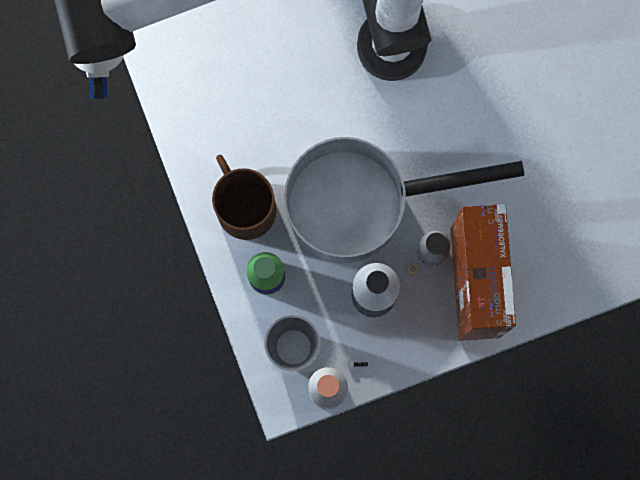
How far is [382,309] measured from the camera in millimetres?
2448

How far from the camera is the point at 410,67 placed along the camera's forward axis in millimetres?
2586

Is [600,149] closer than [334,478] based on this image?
Yes

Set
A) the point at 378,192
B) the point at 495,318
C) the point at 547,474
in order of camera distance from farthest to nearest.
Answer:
1. the point at 547,474
2. the point at 378,192
3. the point at 495,318

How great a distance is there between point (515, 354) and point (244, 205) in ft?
3.307

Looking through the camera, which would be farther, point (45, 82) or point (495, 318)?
point (45, 82)

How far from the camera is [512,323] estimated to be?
2.351 metres

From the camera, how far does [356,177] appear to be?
2.597 metres

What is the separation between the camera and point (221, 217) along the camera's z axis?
2590 millimetres

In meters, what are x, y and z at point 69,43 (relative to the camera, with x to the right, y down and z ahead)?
(-0.282, -0.221, 2.018)

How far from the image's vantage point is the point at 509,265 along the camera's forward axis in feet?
7.745

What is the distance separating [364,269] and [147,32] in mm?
505

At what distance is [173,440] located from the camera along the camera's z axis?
11.208ft

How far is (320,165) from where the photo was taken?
259.9 cm

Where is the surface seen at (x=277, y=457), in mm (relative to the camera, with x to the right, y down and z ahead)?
(-81, 414, 3411)

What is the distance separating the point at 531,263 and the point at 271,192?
1.305 ft

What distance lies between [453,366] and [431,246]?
0.639ft
